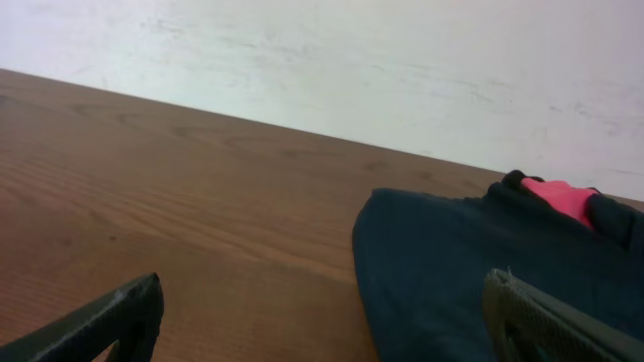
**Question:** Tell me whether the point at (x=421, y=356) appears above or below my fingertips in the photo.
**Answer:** below

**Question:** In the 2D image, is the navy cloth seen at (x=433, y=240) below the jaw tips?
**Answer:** no

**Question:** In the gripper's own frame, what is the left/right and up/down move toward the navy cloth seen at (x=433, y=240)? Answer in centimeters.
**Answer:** right: 13; down: 15

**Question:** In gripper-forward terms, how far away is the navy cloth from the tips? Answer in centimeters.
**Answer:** 24

